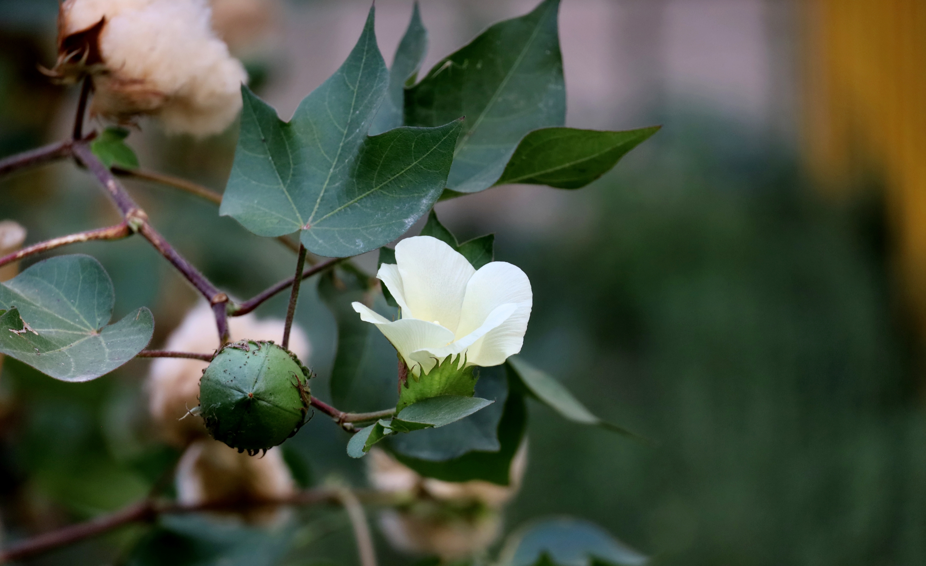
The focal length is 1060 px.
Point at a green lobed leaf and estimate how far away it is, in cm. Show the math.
Position in the image: (337, 164)
Endpoints: (224, 195), (459, 130)
Apparent size = sqrt((459 - 224)^2 + (195 - 130)^2) = 244 px
Physical size ≈ 8.3 cm
Distance = focal length * physical size / apparent size = 1060 * 8.3 / 244 = 36.1 cm
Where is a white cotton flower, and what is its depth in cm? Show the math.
Position in the image: (451, 307)
Endpoints: (354, 303), (527, 321)
Apparent size = sqrt((527 - 354)^2 + (321 - 303)^2) = 174 px
Physical size ≈ 5.4 cm
Distance = focal length * physical size / apparent size = 1060 * 5.4 / 174 = 32.9 cm
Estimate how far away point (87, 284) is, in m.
0.359
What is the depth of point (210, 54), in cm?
41.8
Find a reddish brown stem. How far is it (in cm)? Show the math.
Position in the image: (154, 234)
Endpoints: (74, 143), (228, 338)
Apparent size = sqrt((228 - 74)^2 + (338 - 143)^2) = 248 px
Physical size ≈ 8.6 cm
Distance = focal length * physical size / apparent size = 1060 * 8.6 / 248 = 36.8 cm
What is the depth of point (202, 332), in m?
0.488
